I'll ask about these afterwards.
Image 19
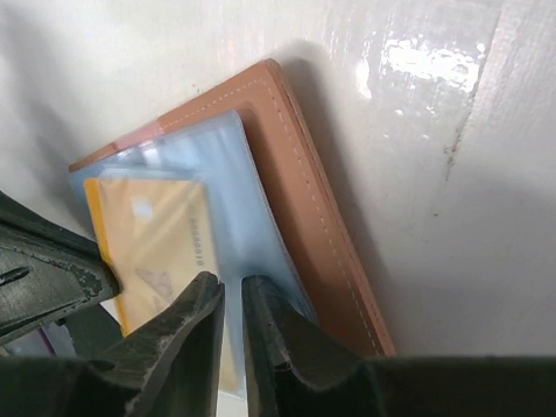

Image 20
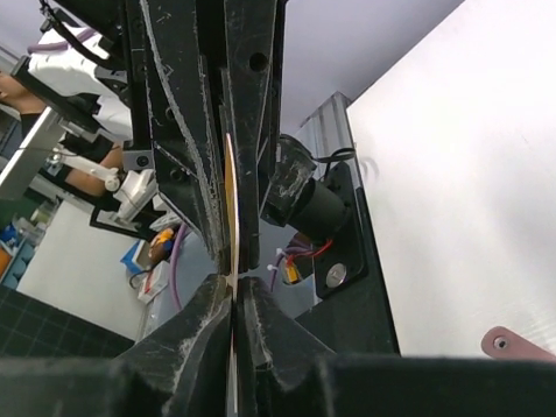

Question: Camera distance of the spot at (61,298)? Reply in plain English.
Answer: Its depth is about 230.8 centimeters.

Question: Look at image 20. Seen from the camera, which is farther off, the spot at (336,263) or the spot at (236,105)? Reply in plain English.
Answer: The more distant is the spot at (336,263).

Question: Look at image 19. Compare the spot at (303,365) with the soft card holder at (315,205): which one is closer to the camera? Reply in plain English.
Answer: The spot at (303,365) is closest.

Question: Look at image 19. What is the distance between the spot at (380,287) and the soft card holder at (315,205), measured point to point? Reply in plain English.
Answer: My estimate is 2.7 centimeters.

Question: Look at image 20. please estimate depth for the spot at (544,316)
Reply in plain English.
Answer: Roughly 32.0 centimeters from the viewpoint.

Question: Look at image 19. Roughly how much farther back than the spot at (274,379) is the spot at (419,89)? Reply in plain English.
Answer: 2.6 centimeters.

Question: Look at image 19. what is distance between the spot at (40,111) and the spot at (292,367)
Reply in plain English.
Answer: 21.4 centimeters or so.

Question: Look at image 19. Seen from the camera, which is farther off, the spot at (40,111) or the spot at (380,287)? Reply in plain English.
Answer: The spot at (40,111).

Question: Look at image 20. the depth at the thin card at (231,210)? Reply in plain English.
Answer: Looks like 15.8 centimeters.

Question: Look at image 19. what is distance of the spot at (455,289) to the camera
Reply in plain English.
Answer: 10.2 centimeters from the camera.

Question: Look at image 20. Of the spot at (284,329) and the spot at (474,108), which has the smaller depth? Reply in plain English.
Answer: That's the spot at (284,329).

